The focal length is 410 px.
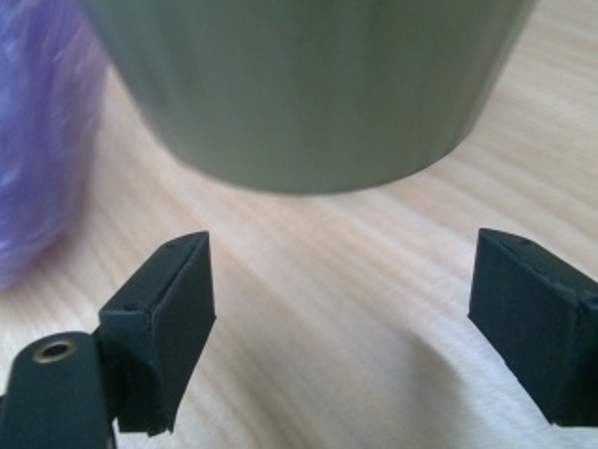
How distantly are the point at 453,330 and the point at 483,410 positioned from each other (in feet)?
0.074

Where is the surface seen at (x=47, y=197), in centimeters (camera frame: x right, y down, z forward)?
(-8.2, -0.9, 13.4)

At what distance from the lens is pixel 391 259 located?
134mm

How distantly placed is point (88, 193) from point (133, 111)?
1.95 inches

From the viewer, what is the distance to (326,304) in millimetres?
126

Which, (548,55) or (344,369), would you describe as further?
(548,55)

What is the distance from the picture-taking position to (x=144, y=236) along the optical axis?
144 millimetres

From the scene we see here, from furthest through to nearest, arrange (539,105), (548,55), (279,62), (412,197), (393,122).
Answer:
(548,55), (539,105), (412,197), (393,122), (279,62)

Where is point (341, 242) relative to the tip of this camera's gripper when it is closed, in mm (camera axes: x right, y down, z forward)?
(3, -3, 27)

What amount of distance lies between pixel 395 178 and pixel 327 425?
89 millimetres

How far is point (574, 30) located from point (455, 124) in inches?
5.10

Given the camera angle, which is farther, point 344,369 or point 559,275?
point 344,369

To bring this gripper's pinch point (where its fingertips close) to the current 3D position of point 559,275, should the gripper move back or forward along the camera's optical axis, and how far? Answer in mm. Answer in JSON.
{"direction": "back", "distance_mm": 43}

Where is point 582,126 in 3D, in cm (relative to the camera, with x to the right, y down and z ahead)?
(12.0, -4.2, 16.9)

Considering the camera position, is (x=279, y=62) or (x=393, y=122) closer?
(x=279, y=62)

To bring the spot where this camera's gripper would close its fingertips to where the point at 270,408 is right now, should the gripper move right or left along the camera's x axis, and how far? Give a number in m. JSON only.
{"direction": "left", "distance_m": 0.019}

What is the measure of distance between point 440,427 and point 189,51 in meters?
0.118

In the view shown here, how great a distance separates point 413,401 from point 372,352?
17mm

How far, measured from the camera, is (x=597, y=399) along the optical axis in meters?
0.065

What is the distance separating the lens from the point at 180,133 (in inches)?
5.68

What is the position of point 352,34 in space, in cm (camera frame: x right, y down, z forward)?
(1.3, -4.6, 9.9)

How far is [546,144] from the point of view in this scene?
0.535 ft

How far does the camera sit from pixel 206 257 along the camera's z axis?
0.088m

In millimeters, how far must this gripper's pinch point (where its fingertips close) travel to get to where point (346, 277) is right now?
21

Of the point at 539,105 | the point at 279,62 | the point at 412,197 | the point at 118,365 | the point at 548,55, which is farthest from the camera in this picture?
the point at 548,55

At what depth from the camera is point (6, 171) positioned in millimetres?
122

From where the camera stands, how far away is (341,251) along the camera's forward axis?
0.137 metres
